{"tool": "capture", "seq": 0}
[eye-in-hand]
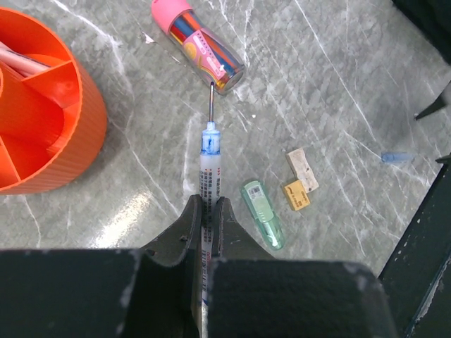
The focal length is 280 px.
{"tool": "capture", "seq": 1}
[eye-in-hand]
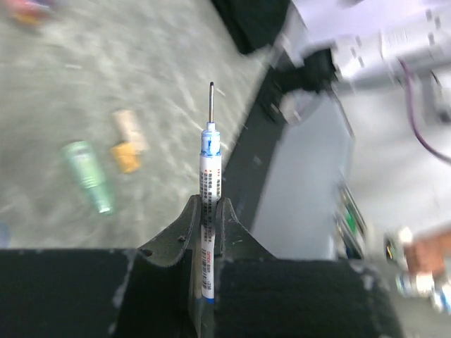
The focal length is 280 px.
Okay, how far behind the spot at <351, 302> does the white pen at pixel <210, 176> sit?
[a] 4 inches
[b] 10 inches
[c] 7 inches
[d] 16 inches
[a]
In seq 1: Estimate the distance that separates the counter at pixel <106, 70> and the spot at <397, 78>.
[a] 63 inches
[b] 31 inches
[b]
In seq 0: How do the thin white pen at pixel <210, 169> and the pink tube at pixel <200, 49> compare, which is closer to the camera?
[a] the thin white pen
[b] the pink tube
[a]
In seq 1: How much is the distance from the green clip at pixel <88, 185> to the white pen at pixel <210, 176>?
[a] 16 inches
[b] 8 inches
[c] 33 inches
[b]
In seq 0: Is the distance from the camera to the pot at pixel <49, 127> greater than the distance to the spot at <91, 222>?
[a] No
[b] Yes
[a]
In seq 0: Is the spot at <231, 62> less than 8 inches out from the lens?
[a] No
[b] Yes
[a]
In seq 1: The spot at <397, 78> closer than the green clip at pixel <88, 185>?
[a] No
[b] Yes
[a]
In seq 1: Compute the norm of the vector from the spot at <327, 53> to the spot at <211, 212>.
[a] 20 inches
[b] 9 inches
[a]
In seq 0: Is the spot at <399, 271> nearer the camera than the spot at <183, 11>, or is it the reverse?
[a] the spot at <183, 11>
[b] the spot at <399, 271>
[a]
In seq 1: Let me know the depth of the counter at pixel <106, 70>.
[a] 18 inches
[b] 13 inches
[b]
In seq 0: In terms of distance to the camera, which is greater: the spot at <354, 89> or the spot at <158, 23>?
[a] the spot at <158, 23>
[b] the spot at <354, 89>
[b]
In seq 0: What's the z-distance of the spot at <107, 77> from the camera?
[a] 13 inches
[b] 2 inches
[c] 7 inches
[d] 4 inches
[a]
